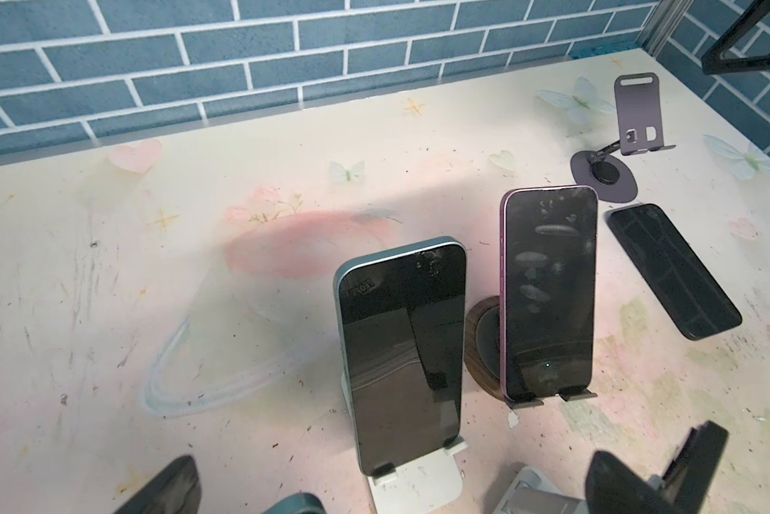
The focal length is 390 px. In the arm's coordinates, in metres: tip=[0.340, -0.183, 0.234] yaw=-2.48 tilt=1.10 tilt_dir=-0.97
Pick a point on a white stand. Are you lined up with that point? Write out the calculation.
White stand: at (421, 484)
Where the gripper would land if lowered vertically: (351, 511)
Gap right in the picture ~ 0.049 m
Gap up in the picture ~ 0.016 m
Picture right, in the arm's axes = (cos(yaw), sin(yaw)) = (cos(-2.48), sin(-2.48)) = (-0.789, -0.614)
Picture up, in the arm's axes = (-sin(yaw), cos(yaw)) = (0.614, -0.789)
Move = gap right * picture right + gap up * picture up = 0.049 * (-0.789, -0.614) + 0.016 * (0.614, -0.789) = (-0.029, -0.043) m
Target = tip + move = (0.340, -0.183) + (-0.029, -0.043) = (0.311, -0.226) m
Distance to move = sqrt((-0.029)**2 + (-0.043)**2) = 0.052 m
Lined up (within 0.02 m)? 0.052 >= 0.02, so no
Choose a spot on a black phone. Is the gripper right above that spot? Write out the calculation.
Black phone: at (549, 217)
Where the gripper would land if lowered vertically: (351, 511)
Gap right in the picture ~ 0.121 m
Gap up in the picture ~ 0.152 m
Picture right, in the arm's axes = (cos(yaw), sin(yaw)) = (cos(-2.48), sin(-2.48)) = (-0.789, -0.614)
Picture up, in the arm's axes = (-sin(yaw), cos(yaw)) = (0.614, -0.789)
Move = gap right * picture right + gap up * picture up = 0.121 * (-0.789, -0.614) + 0.152 * (0.614, -0.789) = (-0.002, -0.194) m
Target = tip + move = (0.340, -0.183) + (-0.002, -0.194) = (0.338, -0.377) m
Distance to move = sqrt((-0.002)**2 + (-0.194)**2) = 0.194 m
Lined up (within 0.02 m)? 0.194 >= 0.02, so no
